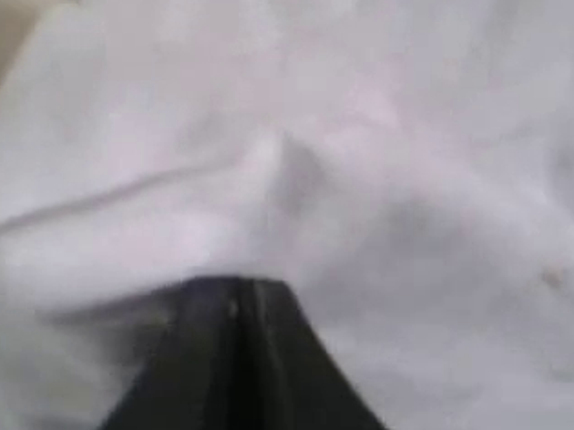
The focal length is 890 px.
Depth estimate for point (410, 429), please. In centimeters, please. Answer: 13.4 cm
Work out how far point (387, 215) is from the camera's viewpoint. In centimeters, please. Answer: 12.1 cm
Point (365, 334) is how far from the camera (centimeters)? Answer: 12.8 cm
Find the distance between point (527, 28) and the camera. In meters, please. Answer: 0.118 m
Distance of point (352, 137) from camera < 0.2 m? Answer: yes
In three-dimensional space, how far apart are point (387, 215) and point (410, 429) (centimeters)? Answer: 3.3 cm
